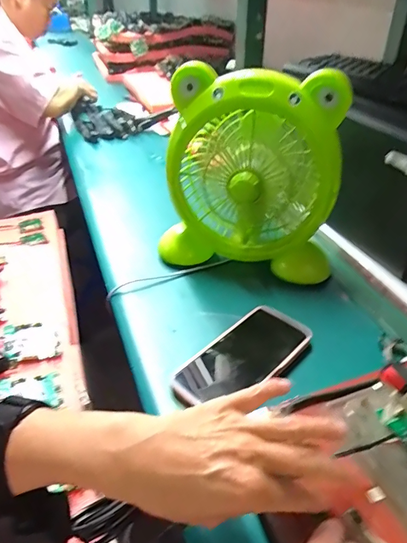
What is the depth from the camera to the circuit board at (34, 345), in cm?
47.1
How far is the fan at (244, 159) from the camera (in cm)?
59.5
